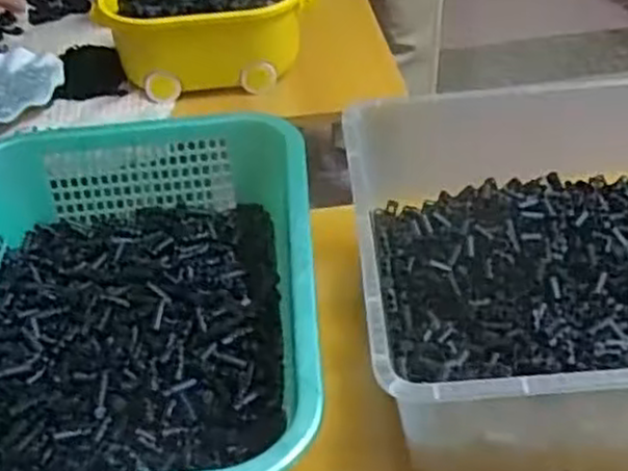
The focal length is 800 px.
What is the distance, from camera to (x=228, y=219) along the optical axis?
2.371 ft

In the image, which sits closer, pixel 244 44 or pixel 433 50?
pixel 244 44

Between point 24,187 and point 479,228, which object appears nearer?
point 479,228

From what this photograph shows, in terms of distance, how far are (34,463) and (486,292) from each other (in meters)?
0.323

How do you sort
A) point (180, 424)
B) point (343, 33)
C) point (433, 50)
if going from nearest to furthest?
point (180, 424) < point (343, 33) < point (433, 50)

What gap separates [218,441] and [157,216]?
0.287 m

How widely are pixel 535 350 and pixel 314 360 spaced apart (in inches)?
5.94

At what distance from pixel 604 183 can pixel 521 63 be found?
4.746 feet

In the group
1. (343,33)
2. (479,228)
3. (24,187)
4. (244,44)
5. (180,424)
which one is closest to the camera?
(180,424)

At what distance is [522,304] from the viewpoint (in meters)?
0.565

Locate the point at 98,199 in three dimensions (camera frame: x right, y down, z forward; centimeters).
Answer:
(-20.1, -3.4, 74.2)

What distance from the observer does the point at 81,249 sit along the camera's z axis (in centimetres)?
70.0

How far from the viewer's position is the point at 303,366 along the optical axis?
473 mm

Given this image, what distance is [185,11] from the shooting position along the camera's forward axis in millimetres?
889

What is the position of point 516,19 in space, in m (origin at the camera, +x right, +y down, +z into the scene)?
(0.674, -0.721, 2.682)

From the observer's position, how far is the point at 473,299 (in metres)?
0.573

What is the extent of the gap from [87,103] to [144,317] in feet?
1.463

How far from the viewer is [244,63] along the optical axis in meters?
0.929

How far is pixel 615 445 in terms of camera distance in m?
0.467

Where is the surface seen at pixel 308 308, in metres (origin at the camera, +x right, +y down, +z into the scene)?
(-0.004, 0.046, 0.510)

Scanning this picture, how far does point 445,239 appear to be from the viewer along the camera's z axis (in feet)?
2.025

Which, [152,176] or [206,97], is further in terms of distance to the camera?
[206,97]

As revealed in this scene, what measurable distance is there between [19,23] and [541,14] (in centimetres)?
195.5
